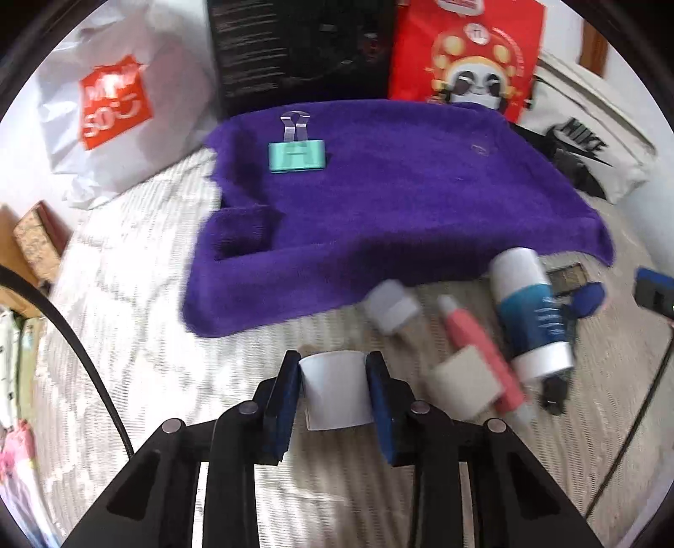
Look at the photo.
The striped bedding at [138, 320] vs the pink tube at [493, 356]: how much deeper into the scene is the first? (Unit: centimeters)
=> 3.1
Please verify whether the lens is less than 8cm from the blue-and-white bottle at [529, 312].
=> nope
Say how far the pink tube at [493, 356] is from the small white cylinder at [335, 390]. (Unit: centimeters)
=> 8.2
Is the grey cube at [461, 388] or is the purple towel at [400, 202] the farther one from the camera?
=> purple towel
